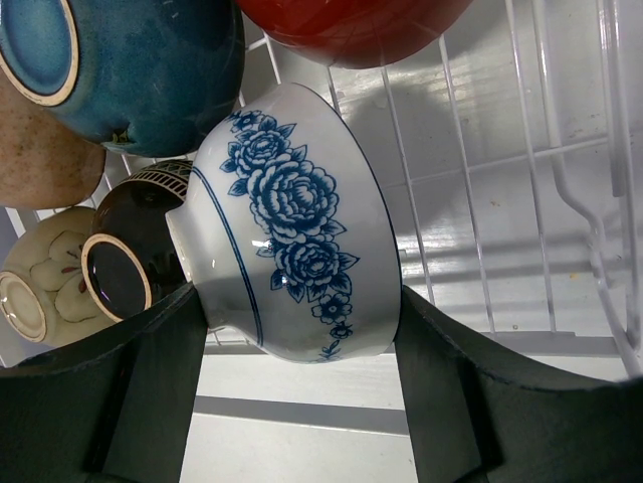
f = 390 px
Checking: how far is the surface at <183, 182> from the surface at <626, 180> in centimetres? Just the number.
22.1
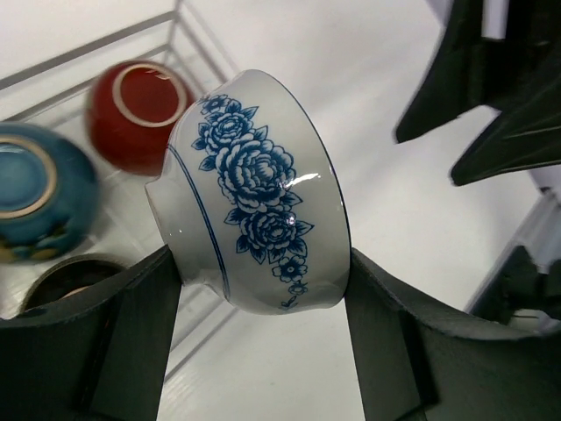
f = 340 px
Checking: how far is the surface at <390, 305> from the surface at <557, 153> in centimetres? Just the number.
18.9
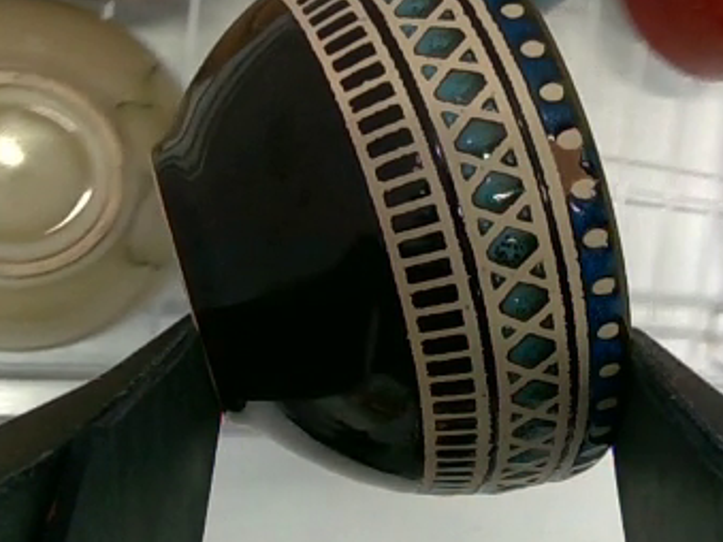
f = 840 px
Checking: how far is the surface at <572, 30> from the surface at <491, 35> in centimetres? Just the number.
28.6
